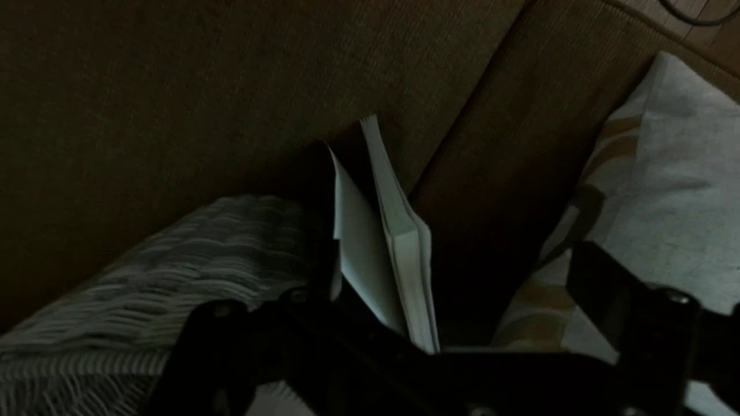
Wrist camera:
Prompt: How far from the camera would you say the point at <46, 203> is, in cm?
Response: 42 centimeters

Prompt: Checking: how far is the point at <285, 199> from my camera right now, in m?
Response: 0.41 meters

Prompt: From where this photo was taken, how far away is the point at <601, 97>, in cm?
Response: 38 centimeters

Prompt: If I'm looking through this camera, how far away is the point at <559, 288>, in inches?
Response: 11 inches

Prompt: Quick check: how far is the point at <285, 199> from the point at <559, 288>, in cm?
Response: 25 centimeters

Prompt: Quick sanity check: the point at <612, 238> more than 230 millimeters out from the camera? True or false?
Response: true

